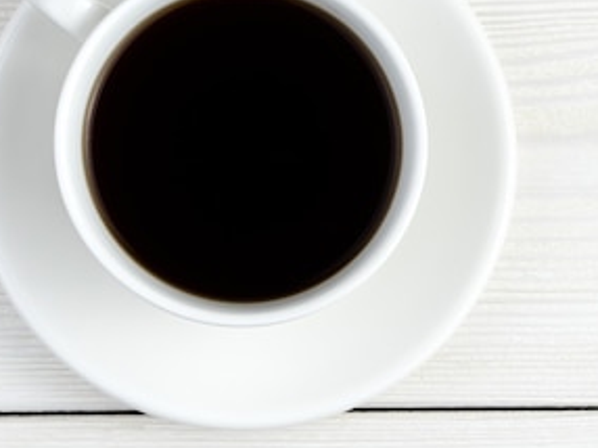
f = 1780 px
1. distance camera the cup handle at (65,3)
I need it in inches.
About 17.9 inches.
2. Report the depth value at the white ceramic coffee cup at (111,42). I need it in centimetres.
That's 46.5 centimetres.
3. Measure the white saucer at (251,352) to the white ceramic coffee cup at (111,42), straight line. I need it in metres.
roughly 0.094 metres
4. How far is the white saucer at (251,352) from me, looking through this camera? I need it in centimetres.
The camera is 48.9 centimetres from the white saucer at (251,352).
